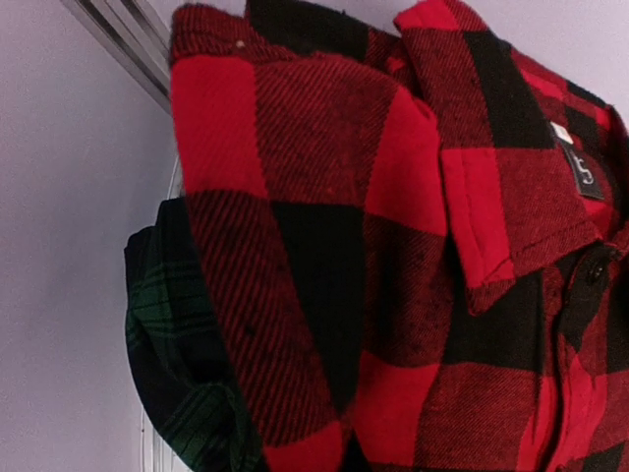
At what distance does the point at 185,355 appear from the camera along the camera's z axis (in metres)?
0.157

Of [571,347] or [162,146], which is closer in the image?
[571,347]

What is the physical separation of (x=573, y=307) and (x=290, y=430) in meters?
0.100

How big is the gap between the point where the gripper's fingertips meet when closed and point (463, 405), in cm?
4.6

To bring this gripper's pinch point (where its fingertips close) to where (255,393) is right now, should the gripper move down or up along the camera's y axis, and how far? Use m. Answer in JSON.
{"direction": "up", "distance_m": 0.024}

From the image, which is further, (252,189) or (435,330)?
(435,330)

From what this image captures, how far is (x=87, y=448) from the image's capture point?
0.164 metres

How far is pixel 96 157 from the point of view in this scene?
190 mm

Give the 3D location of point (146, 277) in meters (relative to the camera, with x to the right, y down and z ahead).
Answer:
(-0.087, 0.025, 0.162)

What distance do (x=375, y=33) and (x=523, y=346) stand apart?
0.110 metres

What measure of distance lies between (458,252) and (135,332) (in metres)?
0.159

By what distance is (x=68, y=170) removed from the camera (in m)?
0.166

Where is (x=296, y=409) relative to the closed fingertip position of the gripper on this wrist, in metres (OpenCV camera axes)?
(-0.003, -0.021, -0.040)

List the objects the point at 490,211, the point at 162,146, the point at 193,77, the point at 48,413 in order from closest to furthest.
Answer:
the point at 193,77 < the point at 490,211 < the point at 48,413 < the point at 162,146

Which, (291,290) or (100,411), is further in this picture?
(100,411)

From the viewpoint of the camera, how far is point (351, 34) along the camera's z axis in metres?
0.096

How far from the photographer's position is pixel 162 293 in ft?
0.511

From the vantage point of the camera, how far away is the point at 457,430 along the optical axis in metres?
0.081

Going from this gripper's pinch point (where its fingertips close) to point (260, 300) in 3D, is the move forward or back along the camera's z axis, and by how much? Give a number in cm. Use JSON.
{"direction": "back", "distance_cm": 4.0}

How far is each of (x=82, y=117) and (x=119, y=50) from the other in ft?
0.180

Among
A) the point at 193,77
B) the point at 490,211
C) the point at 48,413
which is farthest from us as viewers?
the point at 48,413

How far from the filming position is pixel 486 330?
86mm

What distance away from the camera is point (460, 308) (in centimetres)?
8.7

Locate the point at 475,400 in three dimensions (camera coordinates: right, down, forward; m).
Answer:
(0.049, 0.050, 0.083)

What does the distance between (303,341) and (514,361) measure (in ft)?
0.234

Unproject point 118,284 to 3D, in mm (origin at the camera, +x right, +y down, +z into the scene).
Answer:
(-142, 39, 216)

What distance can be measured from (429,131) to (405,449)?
92 mm
